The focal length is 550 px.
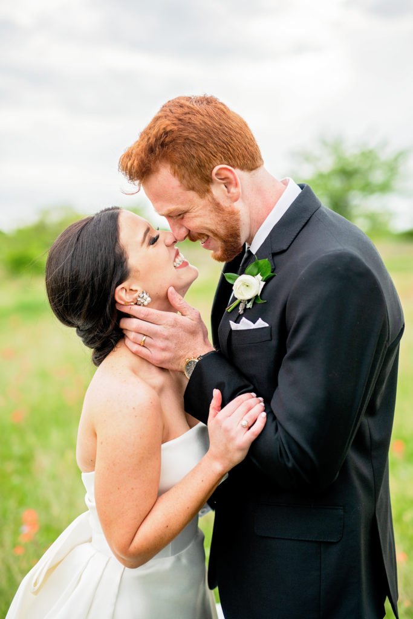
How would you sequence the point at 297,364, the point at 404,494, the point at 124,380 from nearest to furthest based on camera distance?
the point at 297,364, the point at 124,380, the point at 404,494

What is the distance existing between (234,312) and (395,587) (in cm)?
156

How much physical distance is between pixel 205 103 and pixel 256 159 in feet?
1.21

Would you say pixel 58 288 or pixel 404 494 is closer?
pixel 58 288

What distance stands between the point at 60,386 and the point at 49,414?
1.22 m

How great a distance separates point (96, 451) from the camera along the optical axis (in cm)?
256

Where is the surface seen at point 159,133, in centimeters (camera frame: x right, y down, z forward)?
(-22, -83, 257)

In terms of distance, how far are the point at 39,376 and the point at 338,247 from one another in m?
7.86

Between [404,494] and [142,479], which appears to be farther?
[404,494]

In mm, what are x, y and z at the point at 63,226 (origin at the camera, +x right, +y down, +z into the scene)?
(-7408, -4316, 28391)

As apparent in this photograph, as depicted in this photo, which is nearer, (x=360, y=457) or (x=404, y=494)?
(x=360, y=457)

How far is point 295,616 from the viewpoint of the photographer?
237 centimetres

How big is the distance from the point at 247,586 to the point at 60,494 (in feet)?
10.9

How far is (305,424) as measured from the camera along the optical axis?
208cm

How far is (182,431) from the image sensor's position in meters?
2.75

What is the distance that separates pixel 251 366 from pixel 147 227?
2.93ft

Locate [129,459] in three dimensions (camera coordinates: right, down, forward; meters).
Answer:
(-0.33, 0.65, 2.36)

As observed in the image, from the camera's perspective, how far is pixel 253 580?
2494 mm

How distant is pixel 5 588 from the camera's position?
4082mm

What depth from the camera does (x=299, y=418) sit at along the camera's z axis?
2094mm

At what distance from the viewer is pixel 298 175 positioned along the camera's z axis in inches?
1444

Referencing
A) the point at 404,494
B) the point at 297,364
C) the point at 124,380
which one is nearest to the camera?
the point at 297,364

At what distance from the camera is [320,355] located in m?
2.05
